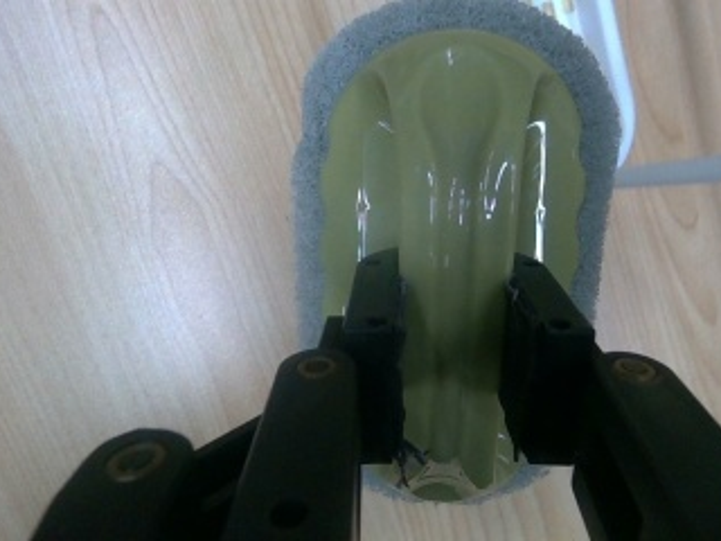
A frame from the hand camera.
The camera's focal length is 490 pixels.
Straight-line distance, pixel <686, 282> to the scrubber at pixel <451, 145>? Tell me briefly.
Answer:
My estimate is 202 mm.
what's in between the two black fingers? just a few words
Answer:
the scrubber's green handle
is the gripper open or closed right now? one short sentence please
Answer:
it's closed around the green handle.
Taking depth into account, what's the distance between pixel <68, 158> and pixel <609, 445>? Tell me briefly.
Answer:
About 208 mm.
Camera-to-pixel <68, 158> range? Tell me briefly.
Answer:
Estimated at 196 mm.
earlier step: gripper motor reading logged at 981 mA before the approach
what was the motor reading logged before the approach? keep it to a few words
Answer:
981 mA
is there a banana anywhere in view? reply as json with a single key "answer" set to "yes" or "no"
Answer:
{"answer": "no"}
